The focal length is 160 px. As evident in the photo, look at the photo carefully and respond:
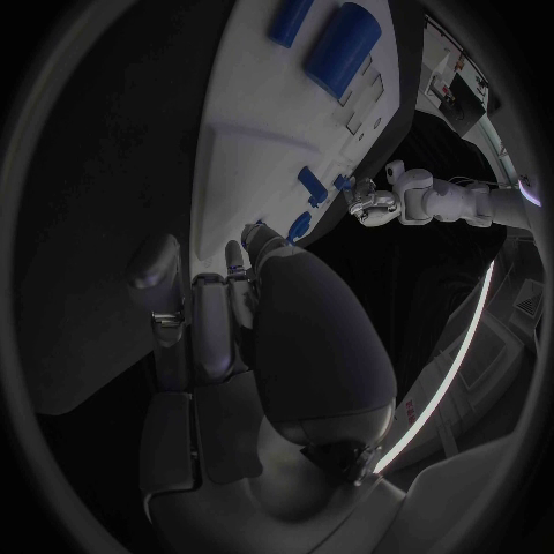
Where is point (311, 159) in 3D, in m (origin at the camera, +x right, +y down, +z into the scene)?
(0.043, -0.104, 0.152)

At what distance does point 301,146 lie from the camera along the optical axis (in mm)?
130

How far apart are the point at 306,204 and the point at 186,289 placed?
224 millimetres

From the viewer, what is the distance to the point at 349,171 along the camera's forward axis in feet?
0.947

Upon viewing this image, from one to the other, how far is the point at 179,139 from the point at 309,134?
0.127m

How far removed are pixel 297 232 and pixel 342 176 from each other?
129 millimetres

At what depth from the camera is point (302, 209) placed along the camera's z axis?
0.902ft

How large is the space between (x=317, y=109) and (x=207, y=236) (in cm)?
14.1

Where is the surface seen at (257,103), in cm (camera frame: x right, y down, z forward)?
(-1.0, -9.1, 7.8)

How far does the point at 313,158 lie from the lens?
15.2 cm

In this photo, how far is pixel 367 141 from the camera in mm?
233

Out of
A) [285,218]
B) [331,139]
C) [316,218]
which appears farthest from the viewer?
[316,218]

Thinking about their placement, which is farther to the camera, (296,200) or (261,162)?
(296,200)

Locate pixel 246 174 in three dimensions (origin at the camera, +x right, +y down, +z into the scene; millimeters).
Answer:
(-20, -61, 106)

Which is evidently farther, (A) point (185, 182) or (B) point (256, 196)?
(B) point (256, 196)

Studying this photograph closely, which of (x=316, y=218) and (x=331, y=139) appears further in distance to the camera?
(x=316, y=218)

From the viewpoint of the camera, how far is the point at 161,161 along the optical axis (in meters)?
0.071

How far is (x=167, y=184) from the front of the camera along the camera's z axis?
0.086m

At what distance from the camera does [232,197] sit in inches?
4.44

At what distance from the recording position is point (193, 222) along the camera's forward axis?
11.4 cm

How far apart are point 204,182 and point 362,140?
0.292 m

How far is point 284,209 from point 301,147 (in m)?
0.078

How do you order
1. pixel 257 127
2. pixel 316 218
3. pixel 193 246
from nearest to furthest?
pixel 257 127 → pixel 193 246 → pixel 316 218
